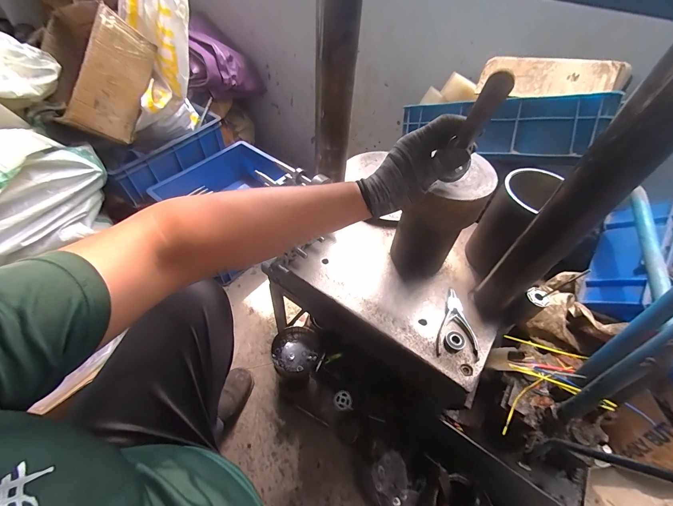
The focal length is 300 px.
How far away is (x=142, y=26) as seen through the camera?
88.3 centimetres

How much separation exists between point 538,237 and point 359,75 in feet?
2.815

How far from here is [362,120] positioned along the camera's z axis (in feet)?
3.912

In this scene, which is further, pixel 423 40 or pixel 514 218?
pixel 423 40

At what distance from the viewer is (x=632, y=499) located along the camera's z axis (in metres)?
0.777

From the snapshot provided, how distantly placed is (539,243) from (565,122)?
1.043ft

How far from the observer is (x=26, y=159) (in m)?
0.708

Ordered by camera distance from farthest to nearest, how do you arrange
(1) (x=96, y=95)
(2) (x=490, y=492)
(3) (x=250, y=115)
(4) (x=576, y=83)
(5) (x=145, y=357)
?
(3) (x=250, y=115) > (1) (x=96, y=95) > (2) (x=490, y=492) > (4) (x=576, y=83) > (5) (x=145, y=357)

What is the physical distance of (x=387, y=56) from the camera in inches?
37.50

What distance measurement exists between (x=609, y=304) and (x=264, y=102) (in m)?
1.456

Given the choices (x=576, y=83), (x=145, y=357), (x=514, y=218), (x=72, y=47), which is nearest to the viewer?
(x=145, y=357)

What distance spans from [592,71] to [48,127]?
126.9 centimetres

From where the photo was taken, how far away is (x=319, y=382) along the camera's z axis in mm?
897

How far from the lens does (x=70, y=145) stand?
78.7 cm

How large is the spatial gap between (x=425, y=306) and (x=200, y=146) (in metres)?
0.935

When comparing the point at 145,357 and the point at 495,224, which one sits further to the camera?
the point at 495,224

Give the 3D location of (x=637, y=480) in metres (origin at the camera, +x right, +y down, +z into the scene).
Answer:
(0.778, 0.588, 0.786)

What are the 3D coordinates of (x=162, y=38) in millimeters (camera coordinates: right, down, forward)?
(-463, -571, 811)

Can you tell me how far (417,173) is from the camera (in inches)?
14.54

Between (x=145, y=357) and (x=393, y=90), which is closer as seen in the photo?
(x=145, y=357)

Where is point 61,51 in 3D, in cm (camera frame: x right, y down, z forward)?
(-79.8, -58.3, 88.3)

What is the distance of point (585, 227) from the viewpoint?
38.6 centimetres

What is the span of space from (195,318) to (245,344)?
0.493 metres
